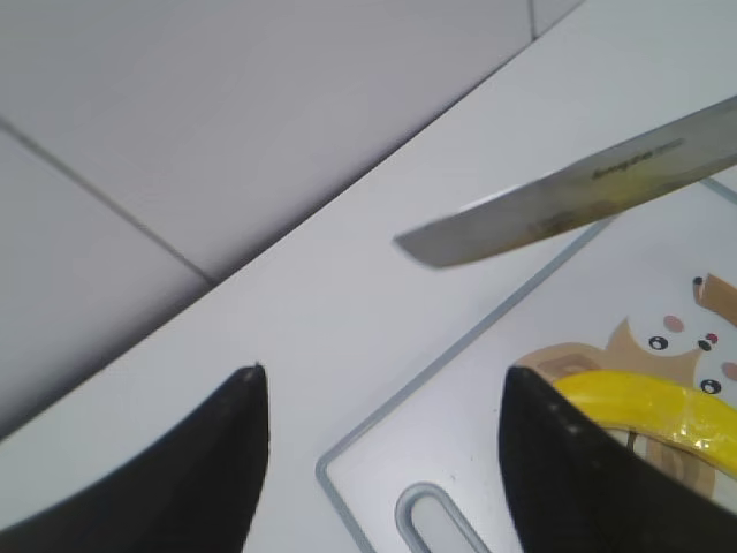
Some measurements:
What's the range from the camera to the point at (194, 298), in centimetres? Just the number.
54.2
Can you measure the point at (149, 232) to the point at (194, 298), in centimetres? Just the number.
9.8
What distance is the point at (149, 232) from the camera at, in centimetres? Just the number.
46.6
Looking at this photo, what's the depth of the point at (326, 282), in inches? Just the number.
18.9
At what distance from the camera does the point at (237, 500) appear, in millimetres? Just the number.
103
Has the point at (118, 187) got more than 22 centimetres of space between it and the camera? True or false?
true
